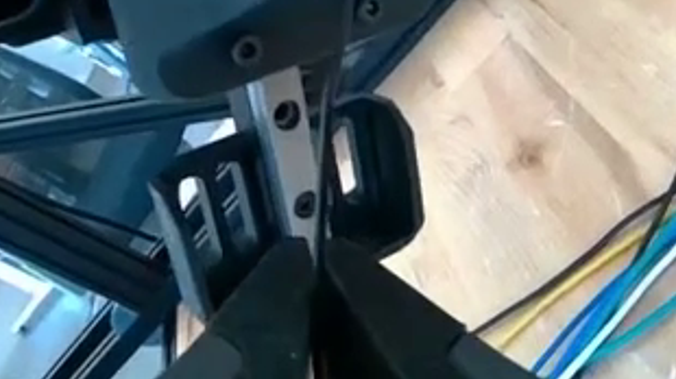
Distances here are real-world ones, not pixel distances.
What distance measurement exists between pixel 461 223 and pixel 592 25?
0.112 meters

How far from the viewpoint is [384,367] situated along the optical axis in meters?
0.074

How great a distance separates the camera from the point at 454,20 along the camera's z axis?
44.0cm

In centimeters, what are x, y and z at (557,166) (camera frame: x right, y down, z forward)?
(9.3, -1.0, 31.6)

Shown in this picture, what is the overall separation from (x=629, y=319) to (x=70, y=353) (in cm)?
52.5

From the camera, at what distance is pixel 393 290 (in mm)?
85

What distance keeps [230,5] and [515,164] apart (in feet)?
0.840

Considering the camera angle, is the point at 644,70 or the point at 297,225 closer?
the point at 297,225

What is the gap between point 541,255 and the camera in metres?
0.298

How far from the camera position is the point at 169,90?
110mm

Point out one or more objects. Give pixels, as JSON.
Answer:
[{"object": "thin dark ziptie", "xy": [336, 62]}]

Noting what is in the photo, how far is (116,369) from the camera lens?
22.99 inches

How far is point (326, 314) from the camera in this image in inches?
3.64

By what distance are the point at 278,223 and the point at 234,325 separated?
7.7cm

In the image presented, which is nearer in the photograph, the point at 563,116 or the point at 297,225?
the point at 297,225

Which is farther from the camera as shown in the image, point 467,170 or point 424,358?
point 467,170

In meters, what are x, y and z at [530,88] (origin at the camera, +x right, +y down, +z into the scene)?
(0.092, -0.050, 0.354)

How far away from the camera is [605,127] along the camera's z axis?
30.7 cm
